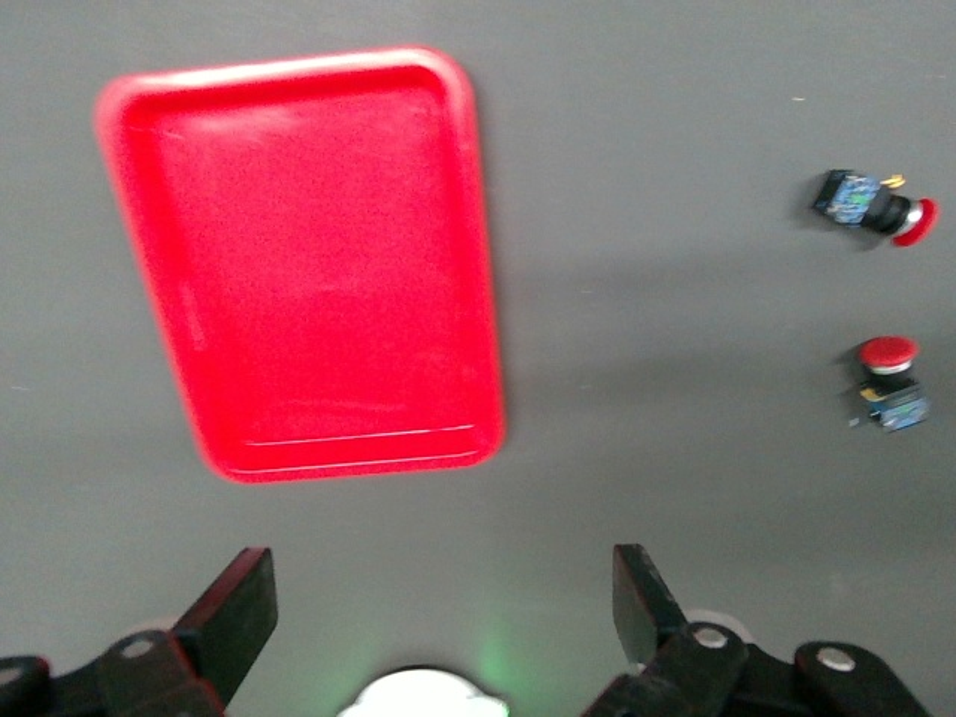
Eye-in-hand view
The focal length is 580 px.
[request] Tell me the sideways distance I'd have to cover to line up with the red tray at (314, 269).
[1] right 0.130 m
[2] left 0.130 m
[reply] 2
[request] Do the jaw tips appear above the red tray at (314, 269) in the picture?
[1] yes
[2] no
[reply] 2
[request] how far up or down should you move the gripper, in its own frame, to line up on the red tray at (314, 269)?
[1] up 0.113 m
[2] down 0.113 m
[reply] 1
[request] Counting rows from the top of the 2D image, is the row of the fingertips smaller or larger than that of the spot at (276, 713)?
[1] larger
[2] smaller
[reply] 2
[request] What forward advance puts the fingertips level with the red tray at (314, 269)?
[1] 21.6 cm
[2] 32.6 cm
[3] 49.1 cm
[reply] 2
